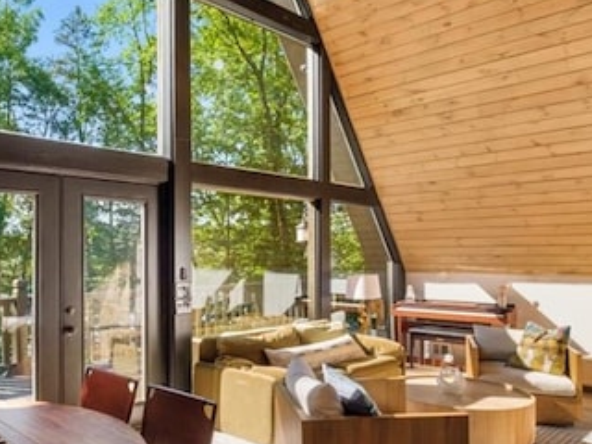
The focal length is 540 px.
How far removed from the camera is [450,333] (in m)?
6.58

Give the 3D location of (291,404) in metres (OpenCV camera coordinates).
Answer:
(-0.04, 1.01, 2.98)

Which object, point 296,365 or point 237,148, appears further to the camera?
point 237,148

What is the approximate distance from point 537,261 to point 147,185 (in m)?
4.59

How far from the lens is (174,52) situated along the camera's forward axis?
4487mm

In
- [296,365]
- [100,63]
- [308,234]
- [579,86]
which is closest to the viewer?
[296,365]

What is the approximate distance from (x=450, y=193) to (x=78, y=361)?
14.3 feet

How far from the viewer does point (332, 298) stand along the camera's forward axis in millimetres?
6290

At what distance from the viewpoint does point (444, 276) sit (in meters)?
7.34

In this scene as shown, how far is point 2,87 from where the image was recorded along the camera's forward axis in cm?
341

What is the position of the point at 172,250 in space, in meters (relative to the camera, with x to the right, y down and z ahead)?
(-1.03, 0.24, 4.37)

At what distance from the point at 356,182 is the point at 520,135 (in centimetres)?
185

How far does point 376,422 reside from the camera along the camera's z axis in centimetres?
272

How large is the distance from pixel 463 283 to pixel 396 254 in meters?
0.88

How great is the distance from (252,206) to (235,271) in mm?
700

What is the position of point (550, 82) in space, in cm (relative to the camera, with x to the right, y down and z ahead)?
(209, -116, 502)

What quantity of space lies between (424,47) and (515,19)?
2.57ft

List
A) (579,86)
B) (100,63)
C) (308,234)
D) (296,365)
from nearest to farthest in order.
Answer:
1. (296,365)
2. (100,63)
3. (579,86)
4. (308,234)

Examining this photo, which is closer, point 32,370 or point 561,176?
point 32,370

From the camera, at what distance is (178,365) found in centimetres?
432

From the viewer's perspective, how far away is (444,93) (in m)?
5.52

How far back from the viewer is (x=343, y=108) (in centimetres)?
633

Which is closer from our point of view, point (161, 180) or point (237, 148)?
point (161, 180)
